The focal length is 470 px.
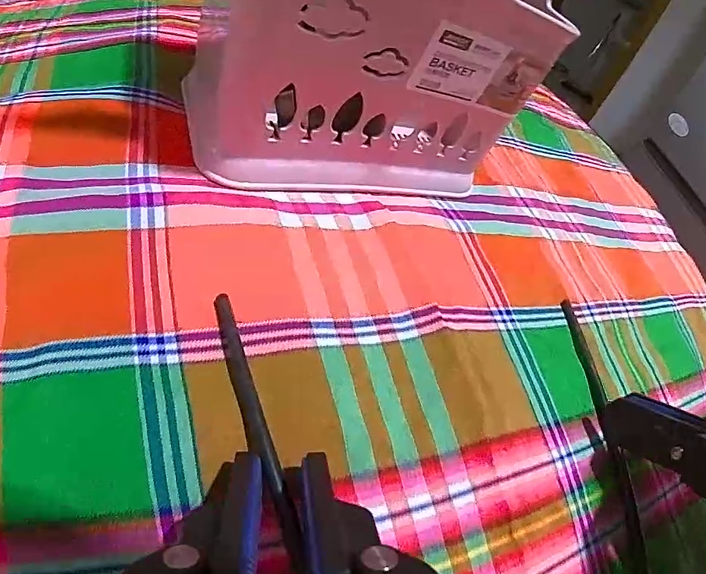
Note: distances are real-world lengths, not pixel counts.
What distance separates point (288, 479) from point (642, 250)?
0.303m

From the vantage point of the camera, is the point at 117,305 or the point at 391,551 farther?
the point at 117,305

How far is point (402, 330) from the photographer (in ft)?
0.549

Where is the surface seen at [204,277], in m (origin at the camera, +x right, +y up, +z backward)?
(-0.049, 0.004, -0.150)

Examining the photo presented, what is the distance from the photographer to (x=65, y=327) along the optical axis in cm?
12.1

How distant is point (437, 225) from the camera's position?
21.2 cm

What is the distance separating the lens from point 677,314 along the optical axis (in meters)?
0.262

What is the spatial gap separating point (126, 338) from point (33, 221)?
0.199 feet

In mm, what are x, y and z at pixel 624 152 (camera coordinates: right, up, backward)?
(1726, 889, -2497)

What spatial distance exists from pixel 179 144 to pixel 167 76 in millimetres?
56

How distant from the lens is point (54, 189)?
0.481 ft

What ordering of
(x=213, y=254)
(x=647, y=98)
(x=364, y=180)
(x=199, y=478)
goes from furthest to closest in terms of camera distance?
(x=647, y=98)
(x=364, y=180)
(x=213, y=254)
(x=199, y=478)

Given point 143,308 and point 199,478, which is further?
point 143,308

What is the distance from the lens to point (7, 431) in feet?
0.317

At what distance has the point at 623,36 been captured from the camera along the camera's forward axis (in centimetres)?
303.1

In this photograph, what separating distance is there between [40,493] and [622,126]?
3190 mm

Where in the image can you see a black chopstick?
(241, 369)

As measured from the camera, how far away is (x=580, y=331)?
0.209 m
